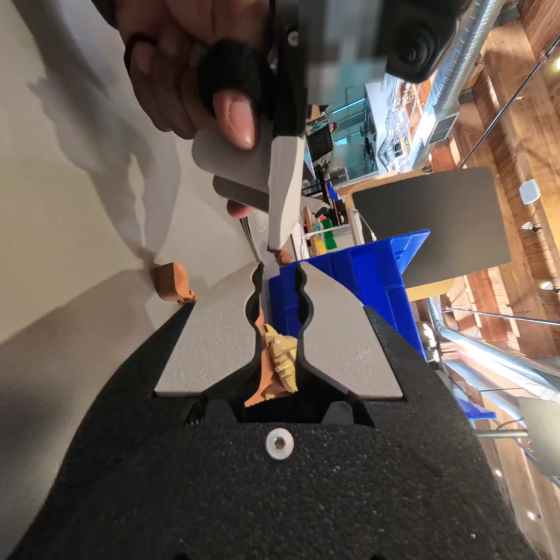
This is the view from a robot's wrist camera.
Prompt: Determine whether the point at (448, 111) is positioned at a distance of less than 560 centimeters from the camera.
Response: yes

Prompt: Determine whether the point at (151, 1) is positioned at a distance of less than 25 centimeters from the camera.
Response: yes

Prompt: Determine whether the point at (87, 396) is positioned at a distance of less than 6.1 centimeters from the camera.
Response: no

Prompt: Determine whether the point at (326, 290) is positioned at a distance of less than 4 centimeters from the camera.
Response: no

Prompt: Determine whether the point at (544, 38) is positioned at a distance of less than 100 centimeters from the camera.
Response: no

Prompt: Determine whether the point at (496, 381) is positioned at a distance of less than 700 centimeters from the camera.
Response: yes

